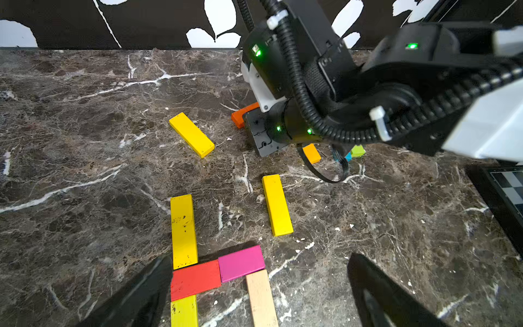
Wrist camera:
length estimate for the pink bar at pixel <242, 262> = 5.9 centimeters
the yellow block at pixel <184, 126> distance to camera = 33.1 centimeters
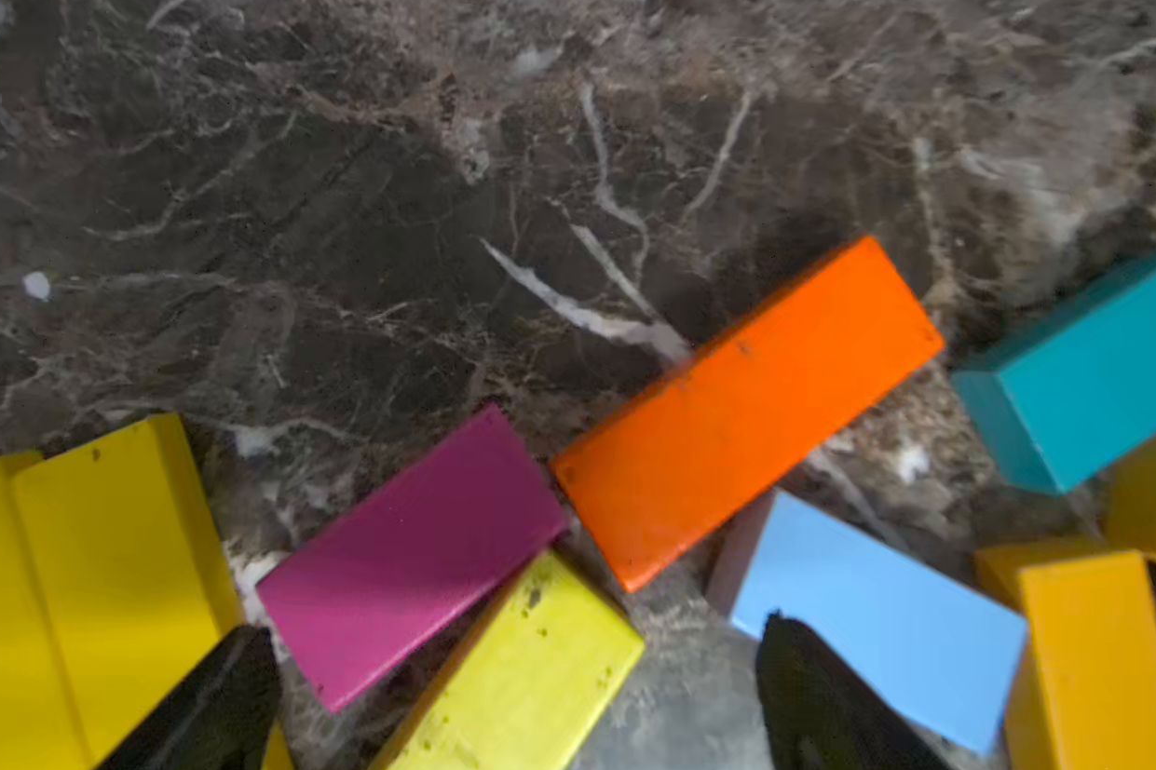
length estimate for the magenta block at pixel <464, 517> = 6.0 centimeters
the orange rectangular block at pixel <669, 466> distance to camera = 13.4 centimeters
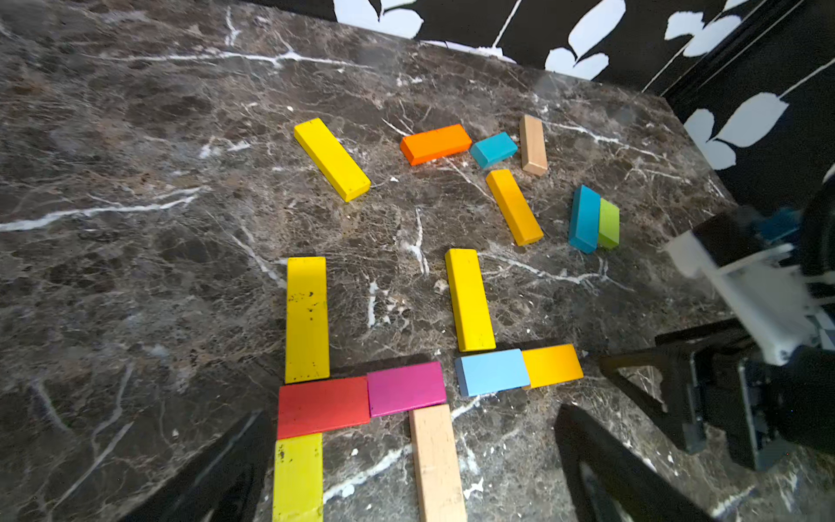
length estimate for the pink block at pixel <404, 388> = 5.9 centimeters
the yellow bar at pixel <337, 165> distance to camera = 29.1 centimeters
